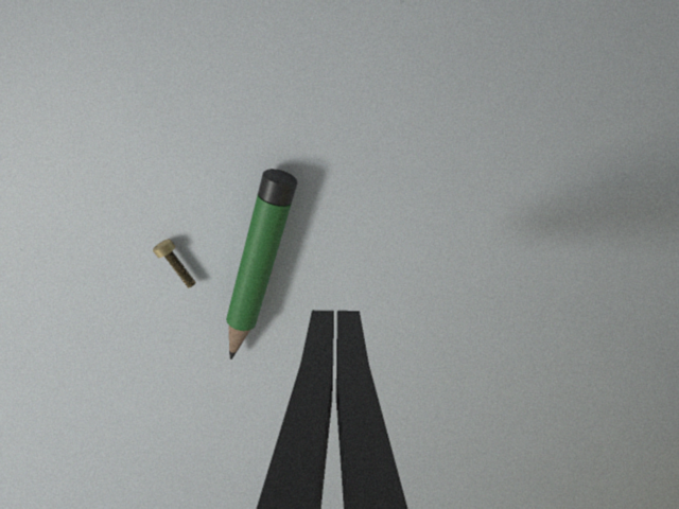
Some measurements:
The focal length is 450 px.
Which is closer to the camera if you compare the marker seen at (259, 253) and the spot at pixel (107, 368)? Use a full sentence.
=> In the comparison between the marker seen at (259, 253) and the spot at pixel (107, 368), the closer to the camera is the marker seen at (259, 253).
Which is closer to the camera if you compare the spot at pixel (655, 94) and the bolt seen at (173, 261)? Use a full sentence.
=> In the comparison between the spot at pixel (655, 94) and the bolt seen at (173, 261), the closer to the camera is the spot at pixel (655, 94).
Which is closer to the camera if you compare the spot at pixel (136, 51) and the spot at pixel (549, 217)? Use a full sentence.
=> In the comparison between the spot at pixel (136, 51) and the spot at pixel (549, 217), the closer to the camera is the spot at pixel (136, 51).
